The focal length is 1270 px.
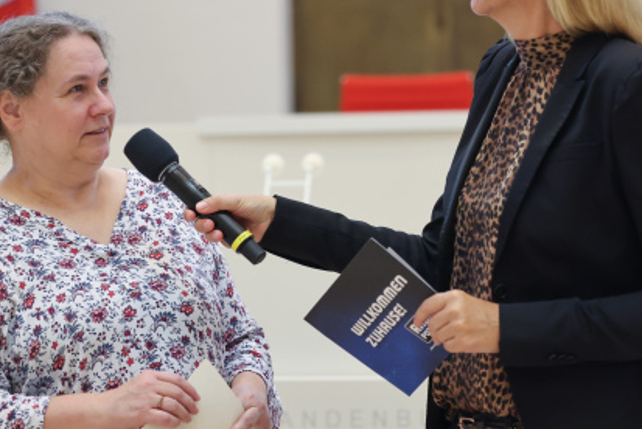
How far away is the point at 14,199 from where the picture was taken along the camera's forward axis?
2.01 meters

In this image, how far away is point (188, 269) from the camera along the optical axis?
2021 millimetres

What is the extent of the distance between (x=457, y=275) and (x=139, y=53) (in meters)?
6.42

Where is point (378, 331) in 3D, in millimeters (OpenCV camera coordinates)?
(74, 150, 1637)

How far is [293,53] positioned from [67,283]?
6.24m

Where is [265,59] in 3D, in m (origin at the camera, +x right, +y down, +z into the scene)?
(-0.35, -0.96, 7.87)

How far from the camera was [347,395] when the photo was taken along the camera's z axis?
3311 millimetres

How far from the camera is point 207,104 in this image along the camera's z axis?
790cm

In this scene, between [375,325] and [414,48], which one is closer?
[375,325]

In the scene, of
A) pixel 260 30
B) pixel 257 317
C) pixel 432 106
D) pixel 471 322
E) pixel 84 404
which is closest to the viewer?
pixel 471 322

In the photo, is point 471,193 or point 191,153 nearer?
point 471,193

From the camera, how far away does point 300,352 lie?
361cm

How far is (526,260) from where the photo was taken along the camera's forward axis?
159cm

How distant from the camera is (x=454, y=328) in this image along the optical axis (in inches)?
59.2

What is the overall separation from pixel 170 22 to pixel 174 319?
20.0 ft

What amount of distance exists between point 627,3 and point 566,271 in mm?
343

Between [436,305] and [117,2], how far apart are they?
669 centimetres

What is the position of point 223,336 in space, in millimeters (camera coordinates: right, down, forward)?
(-162, 201, 2102)

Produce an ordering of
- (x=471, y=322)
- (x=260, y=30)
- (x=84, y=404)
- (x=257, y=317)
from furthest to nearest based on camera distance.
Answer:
(x=260, y=30)
(x=257, y=317)
(x=84, y=404)
(x=471, y=322)

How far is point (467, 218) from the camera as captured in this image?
1.68 metres

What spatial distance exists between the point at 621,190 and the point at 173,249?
0.79m

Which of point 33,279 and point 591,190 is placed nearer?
point 591,190

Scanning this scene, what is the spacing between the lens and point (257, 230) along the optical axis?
6.11 feet
